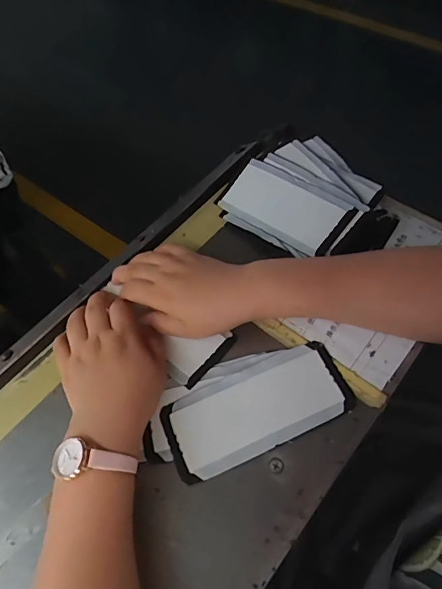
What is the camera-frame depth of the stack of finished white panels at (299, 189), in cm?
46.0
